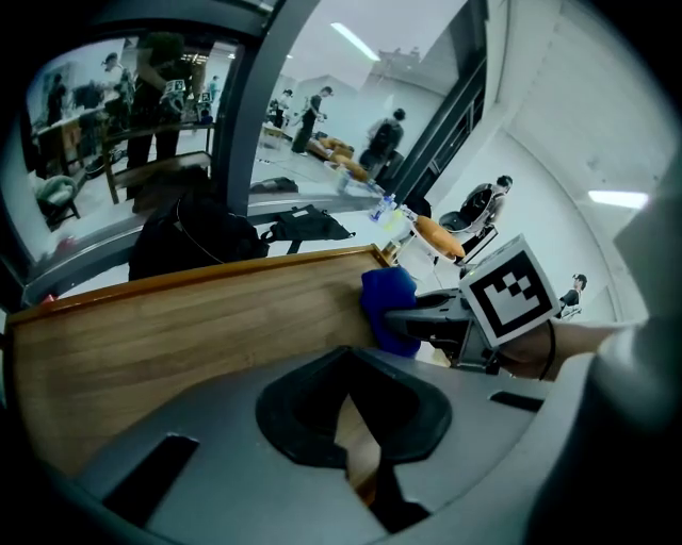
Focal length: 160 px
> How much farther off is the surface at (311, 225) than the surface at (268, 242) in cm? A rough figure will do. Just the number.
12
> How much farther off is the cloth near (390, 303) than the surface at (476, 283) in cm? A rough figure will do. Just the number.
11
> How much farther off is the surface at (449, 178) than the surface at (470, 361) in cm? A rough figure will do. Just the number.
185
> How much farther off is the surface at (338, 235) than the surface at (330, 280) in cm? A rough figure will do. Just the number.
58
